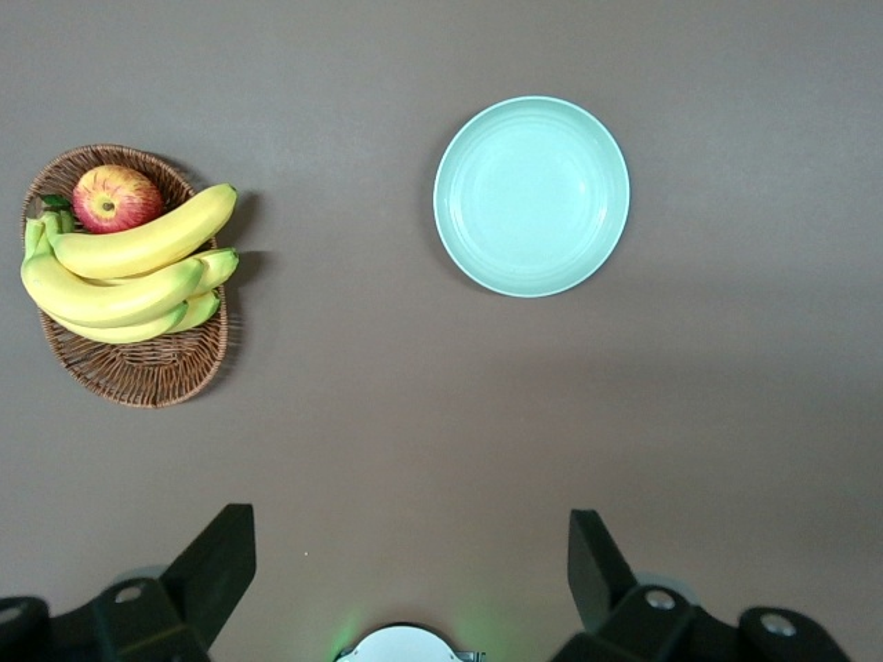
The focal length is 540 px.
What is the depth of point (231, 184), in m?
0.566
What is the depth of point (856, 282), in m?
0.582
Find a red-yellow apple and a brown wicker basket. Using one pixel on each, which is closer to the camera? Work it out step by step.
Red-yellow apple: pixel (113, 197), depth: about 50.4 cm
Brown wicker basket: pixel (137, 374), depth: about 60.5 cm
Comparison: 50.4 < 60.5
Answer: red-yellow apple
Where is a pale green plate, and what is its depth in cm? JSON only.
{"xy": [531, 195], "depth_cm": 55.8}
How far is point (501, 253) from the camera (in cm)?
57.1
